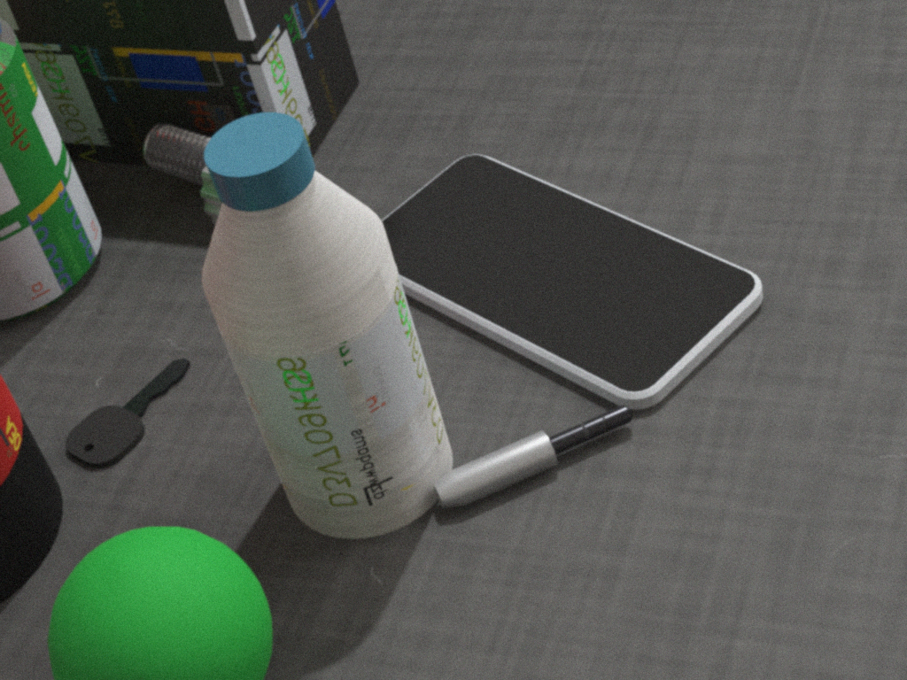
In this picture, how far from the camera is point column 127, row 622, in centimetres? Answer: The depth is 50.6 centimetres.
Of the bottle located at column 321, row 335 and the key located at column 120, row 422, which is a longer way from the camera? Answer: That's the key.
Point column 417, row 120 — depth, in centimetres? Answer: Point column 417, row 120 sits about 75.9 centimetres away.
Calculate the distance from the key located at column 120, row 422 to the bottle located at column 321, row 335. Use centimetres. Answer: Somewhere around 15.2 centimetres.
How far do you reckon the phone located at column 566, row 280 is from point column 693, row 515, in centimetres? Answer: It's about 11.9 centimetres.
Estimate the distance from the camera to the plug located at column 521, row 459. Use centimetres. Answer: I'd estimate 59.1 centimetres.
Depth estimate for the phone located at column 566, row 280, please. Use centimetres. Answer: Its depth is about 65.4 centimetres.
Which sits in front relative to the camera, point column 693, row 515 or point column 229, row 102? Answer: Point column 693, row 515 sits closer.
